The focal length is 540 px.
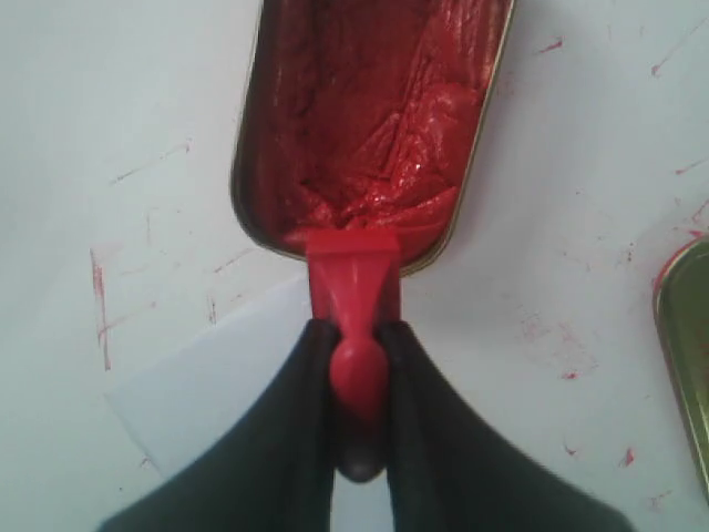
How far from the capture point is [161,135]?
0.707 ft

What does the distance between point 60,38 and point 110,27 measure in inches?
0.80

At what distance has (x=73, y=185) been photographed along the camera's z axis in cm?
22.1

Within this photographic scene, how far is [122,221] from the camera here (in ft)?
0.729

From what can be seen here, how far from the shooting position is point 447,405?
8.5cm

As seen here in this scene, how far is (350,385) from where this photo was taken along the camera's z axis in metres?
0.102

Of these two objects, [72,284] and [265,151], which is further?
[72,284]

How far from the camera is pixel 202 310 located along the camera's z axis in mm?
226

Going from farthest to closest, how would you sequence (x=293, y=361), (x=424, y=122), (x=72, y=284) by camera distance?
(x=72, y=284) > (x=424, y=122) > (x=293, y=361)

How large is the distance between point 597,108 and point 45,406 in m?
0.256

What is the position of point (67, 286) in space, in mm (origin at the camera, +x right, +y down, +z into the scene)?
(-118, 18, 228)

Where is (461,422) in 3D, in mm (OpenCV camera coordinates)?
(16, 26, 79)

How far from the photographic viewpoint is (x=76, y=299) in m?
0.229

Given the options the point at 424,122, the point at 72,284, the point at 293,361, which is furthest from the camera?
the point at 72,284

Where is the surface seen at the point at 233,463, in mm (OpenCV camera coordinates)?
(-16, 30, 74)

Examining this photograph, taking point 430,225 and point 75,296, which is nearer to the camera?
point 430,225

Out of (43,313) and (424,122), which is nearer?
(424,122)

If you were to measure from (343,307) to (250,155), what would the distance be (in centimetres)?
10.4

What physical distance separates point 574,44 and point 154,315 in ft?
0.639

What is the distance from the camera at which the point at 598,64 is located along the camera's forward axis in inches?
7.96

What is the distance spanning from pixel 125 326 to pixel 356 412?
15.8 centimetres

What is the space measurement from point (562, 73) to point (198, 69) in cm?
13.6

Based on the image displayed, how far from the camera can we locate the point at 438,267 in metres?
0.219
